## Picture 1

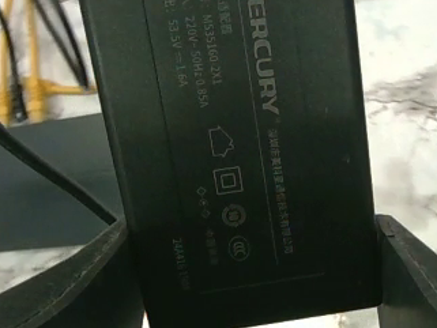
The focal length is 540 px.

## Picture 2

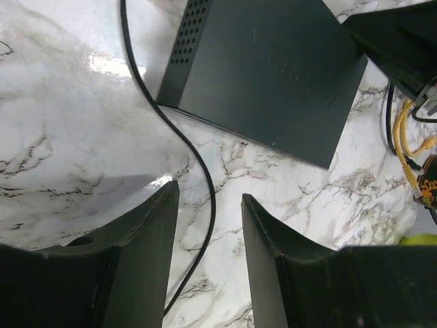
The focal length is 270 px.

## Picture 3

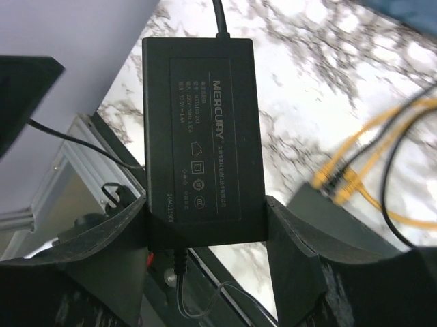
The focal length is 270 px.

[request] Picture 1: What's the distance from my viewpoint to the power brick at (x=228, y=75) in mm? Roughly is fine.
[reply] about 116 mm
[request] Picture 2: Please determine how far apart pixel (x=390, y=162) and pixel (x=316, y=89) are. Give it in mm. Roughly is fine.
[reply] about 272 mm
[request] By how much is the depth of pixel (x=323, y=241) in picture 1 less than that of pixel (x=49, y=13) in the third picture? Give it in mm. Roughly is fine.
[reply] 267 mm
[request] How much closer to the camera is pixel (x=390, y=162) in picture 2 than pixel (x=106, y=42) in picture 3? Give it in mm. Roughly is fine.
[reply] 97 mm
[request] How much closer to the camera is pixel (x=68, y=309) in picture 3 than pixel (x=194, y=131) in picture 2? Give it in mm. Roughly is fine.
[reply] 105 mm
